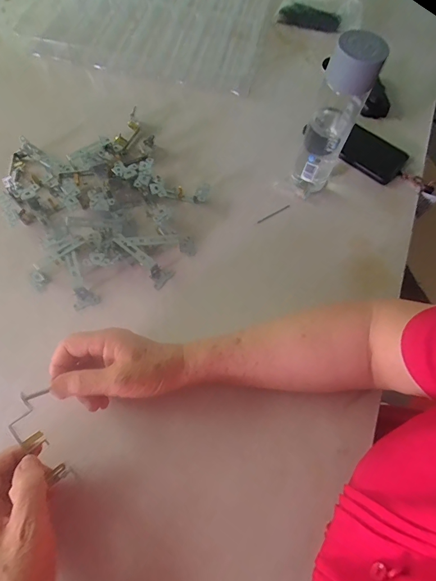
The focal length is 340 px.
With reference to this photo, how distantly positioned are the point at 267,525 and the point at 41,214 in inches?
18.92

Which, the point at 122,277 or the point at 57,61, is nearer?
the point at 122,277

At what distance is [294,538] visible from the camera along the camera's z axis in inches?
13.96

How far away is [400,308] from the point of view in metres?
0.365

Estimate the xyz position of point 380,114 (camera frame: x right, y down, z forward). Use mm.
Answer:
(282, -306, 593)

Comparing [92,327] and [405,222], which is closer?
[92,327]

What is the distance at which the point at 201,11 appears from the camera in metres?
0.674

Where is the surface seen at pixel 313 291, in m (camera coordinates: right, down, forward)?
(0.132, 0.001, 0.471)

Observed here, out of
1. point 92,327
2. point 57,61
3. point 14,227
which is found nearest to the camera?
point 92,327

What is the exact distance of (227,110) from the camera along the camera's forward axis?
0.591 m

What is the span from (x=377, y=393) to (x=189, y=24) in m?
0.735

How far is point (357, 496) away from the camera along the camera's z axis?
27.0 cm

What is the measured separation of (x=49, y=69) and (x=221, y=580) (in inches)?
32.07

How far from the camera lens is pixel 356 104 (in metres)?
0.412

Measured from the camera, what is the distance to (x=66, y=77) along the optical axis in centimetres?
62.6

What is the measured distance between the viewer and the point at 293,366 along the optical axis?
36.8 cm

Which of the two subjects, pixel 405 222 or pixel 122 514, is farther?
pixel 405 222

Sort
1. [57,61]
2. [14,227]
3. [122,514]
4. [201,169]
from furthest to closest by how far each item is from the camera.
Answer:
[57,61] > [201,169] > [14,227] > [122,514]

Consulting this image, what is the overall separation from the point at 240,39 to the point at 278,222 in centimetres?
40.0

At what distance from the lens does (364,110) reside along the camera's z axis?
0.618 m

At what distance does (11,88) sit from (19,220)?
285 millimetres

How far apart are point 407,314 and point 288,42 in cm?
60.7

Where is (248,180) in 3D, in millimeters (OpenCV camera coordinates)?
(49, -176, 544)
